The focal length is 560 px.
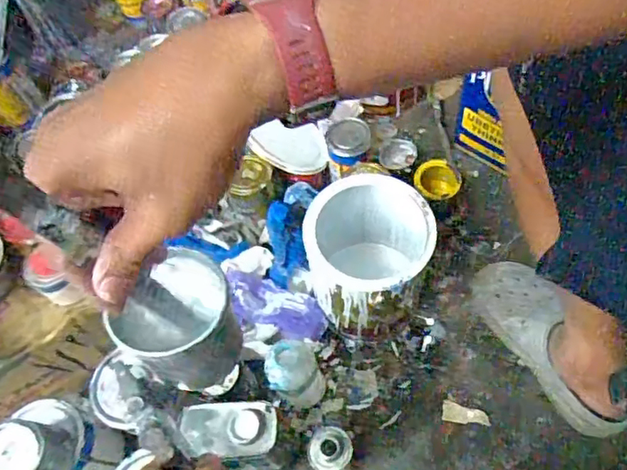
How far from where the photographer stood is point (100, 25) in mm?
1173

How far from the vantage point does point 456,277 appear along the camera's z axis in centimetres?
84.5

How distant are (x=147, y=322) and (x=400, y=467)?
1.635 feet

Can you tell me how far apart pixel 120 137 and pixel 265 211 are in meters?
0.63

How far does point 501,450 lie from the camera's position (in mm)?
726

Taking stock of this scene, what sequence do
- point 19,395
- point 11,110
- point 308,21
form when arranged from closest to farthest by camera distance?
point 308,21 < point 19,395 < point 11,110

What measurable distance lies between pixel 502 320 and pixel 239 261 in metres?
0.40

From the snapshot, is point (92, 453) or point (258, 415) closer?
point (258, 415)

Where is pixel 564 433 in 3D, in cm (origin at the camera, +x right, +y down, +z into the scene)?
(33.7, 26.6, 70.9)

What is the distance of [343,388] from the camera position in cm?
80.6

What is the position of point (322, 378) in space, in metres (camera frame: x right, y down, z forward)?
(0.016, 0.210, 0.811)

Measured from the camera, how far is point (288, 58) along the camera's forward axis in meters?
0.24

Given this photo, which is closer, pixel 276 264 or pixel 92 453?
pixel 92 453

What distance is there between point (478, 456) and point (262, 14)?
67.6 cm

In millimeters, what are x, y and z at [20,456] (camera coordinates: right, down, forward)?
(-302, 232, 608)

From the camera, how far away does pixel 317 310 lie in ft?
2.67

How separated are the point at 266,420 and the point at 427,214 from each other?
31.8 centimetres

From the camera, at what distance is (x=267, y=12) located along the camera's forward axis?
24.1 centimetres

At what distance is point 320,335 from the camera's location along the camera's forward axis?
2.668 ft

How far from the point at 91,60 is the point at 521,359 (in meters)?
1.00

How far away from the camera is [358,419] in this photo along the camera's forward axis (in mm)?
786

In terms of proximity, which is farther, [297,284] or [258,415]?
[297,284]

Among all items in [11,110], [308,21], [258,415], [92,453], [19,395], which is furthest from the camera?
[11,110]
